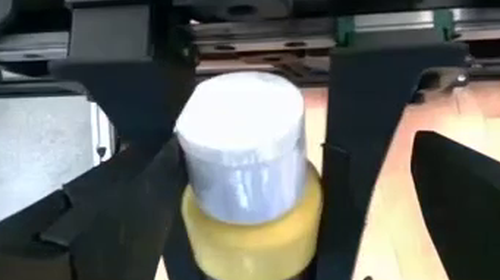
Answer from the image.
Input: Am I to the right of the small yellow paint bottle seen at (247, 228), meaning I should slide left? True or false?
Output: true
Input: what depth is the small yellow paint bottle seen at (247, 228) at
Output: Estimated at 0.099 meters.
